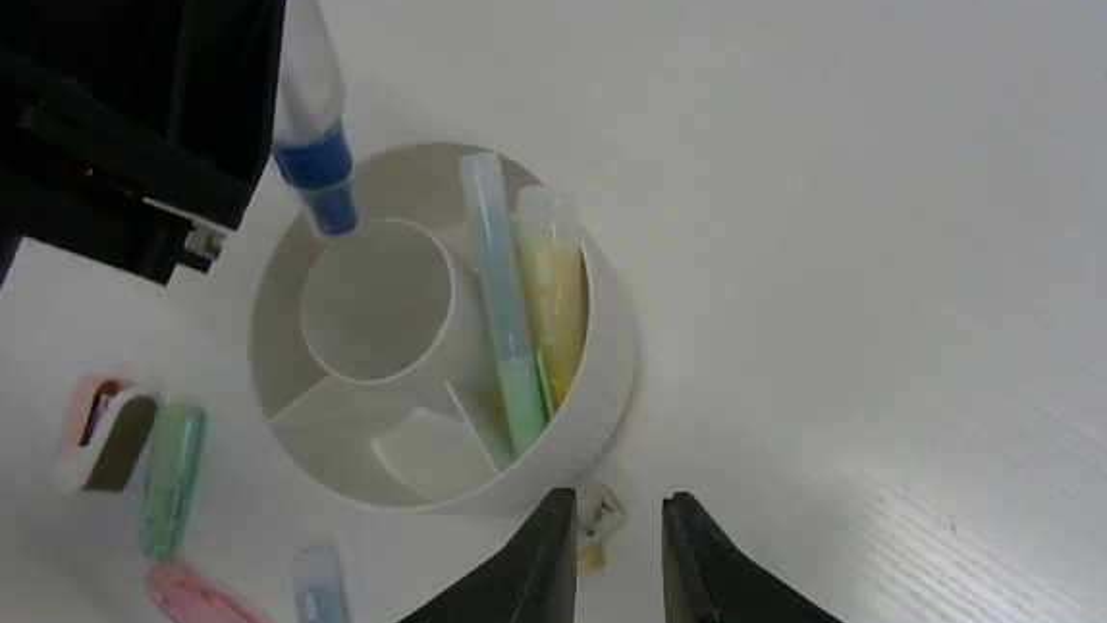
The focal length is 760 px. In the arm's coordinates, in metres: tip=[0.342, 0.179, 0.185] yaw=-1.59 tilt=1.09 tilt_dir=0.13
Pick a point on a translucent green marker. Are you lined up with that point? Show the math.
Translucent green marker: pixel (483, 168)
Spot straight below the gripper: (741, 539)
Gap right in the image: about -0.068 m
Gap up in the image: about 0.123 m
Image right, in the arm's axes = (cos(yaw), sin(yaw)) = (cos(-1.59), sin(-1.59)) = (-0.019, -1.000)
Image up, in the arm's axes = (-sin(yaw), cos(yaw)) = (1.000, -0.019)
Move = gap right * image right + gap up * image up = -0.068 * (-0.019, -1.000) + 0.123 * (1.000, -0.019) = (0.124, 0.066) m
Goal = tip + move = (0.342, 0.179) + (0.124, 0.066) = (0.466, 0.245) m
Length of the move = sqrt(0.124^2 + 0.066^2) = 0.140 m
Lined up (within 0.02 m)? 0.140 >= 0.02, so no
